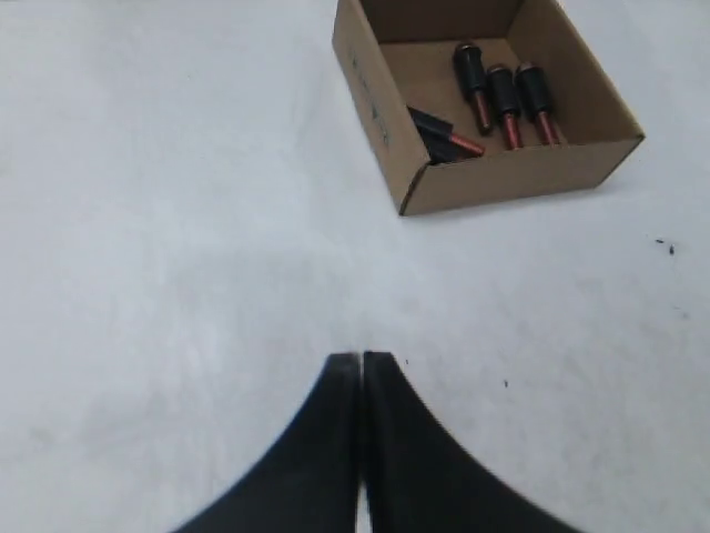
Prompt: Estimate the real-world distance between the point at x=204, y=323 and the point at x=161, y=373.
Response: roughly 3.0 cm

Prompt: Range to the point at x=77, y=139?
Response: roughly 31.2 cm

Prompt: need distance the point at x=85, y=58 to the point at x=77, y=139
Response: roughly 6.7 cm

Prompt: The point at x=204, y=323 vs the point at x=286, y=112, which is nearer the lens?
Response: the point at x=204, y=323

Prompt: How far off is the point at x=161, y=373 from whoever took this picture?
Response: roughly 25.3 cm

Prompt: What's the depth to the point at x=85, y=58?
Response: roughly 34.5 cm

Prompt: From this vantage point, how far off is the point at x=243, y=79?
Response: roughly 36.7 cm

